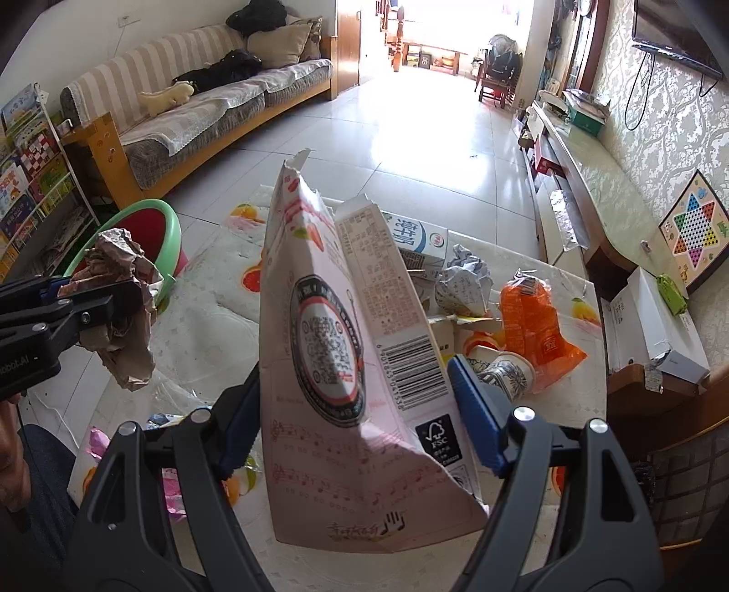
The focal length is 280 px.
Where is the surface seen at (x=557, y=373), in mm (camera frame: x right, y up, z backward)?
(182, -82, -208)

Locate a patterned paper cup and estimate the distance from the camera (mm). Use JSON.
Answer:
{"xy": [501, 373], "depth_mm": 192}

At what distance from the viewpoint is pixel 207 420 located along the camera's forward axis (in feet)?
0.22

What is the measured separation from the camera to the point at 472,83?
3069mm

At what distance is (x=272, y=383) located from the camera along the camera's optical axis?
8.6 centimetres

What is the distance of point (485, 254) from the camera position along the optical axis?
330 mm

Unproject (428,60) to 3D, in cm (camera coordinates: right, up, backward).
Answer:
(107.7, 368.7, -341.0)

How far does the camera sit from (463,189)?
47.28 inches

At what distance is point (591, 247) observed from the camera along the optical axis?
0.57 meters

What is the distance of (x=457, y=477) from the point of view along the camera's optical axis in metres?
0.09

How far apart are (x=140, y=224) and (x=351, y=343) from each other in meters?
0.46

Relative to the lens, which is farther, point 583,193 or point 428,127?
point 428,127

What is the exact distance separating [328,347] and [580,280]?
40.1 centimetres

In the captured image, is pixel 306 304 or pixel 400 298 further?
pixel 400 298

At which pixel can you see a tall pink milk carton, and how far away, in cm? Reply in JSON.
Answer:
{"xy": [346, 364], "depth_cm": 7.4}

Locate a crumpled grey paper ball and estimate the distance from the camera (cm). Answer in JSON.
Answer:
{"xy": [464, 286], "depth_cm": 22.9}

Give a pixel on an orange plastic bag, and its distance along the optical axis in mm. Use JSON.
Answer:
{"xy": [533, 332], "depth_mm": 216}

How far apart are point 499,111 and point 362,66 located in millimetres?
1481

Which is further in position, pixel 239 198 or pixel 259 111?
pixel 259 111

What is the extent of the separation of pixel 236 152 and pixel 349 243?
160.9 cm

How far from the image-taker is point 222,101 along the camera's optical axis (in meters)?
0.97
